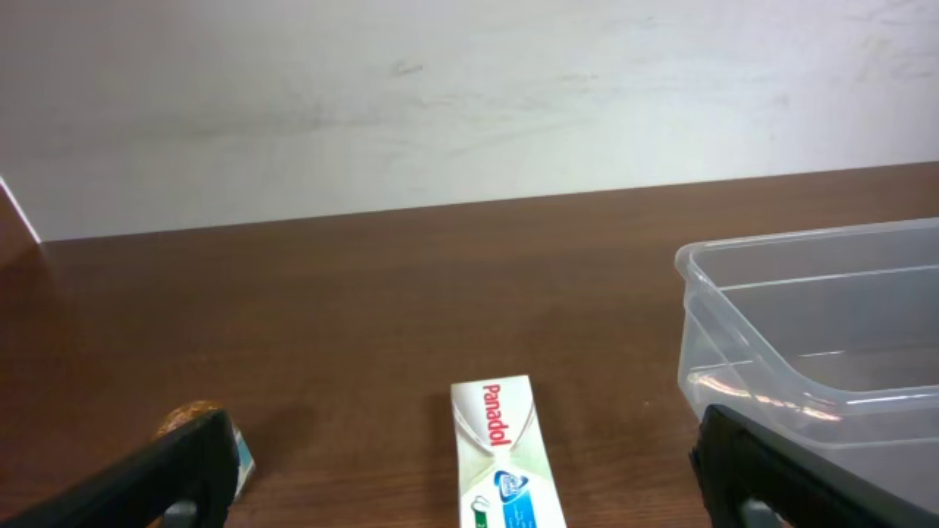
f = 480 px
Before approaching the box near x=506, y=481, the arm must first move 0.7 inches right and 5.1 inches down.
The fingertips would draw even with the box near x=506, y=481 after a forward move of 3.8 inches.
